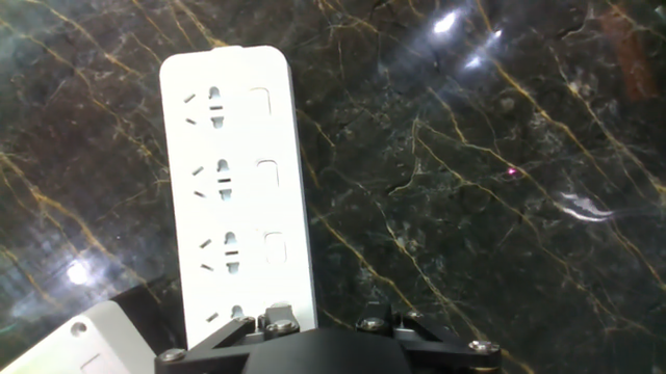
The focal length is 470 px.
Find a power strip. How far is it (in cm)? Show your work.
Position in the image: (227, 95)
Endpoints: (173, 200), (302, 187)
Apparent size = √((302 - 173)² + (200 - 187)²) = 130 px
True size ≈ 7.2 cm
Depth = focal length · true size / apparent size = 470 · 7.2 / 130 = 26.0 cm
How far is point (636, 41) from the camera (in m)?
0.294
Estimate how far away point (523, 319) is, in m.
0.292
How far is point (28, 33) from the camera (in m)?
0.292
